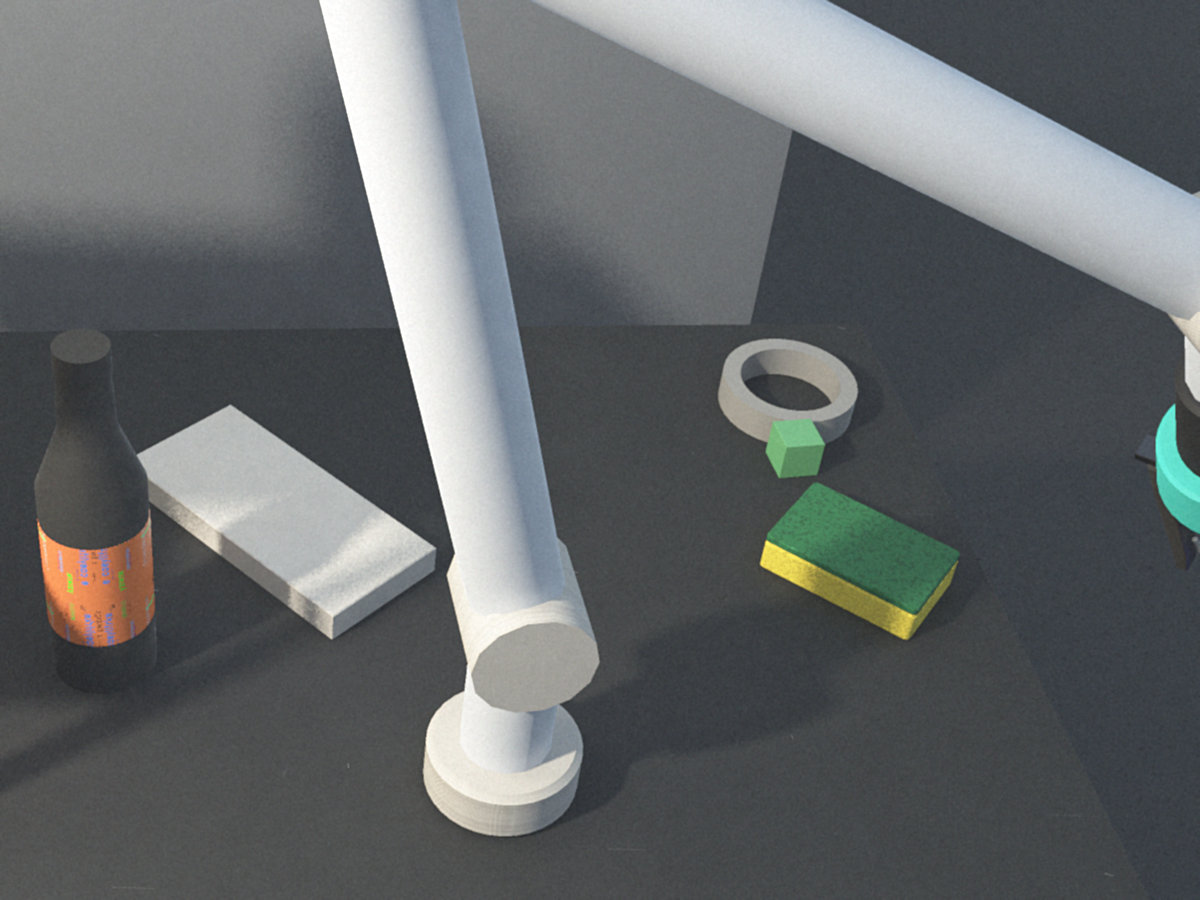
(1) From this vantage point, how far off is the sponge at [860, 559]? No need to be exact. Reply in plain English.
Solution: Its depth is about 115 centimetres.
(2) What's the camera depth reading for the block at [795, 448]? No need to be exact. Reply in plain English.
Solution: Close to 124 centimetres.
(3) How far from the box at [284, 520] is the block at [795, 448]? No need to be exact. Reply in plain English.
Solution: It's about 36 centimetres.
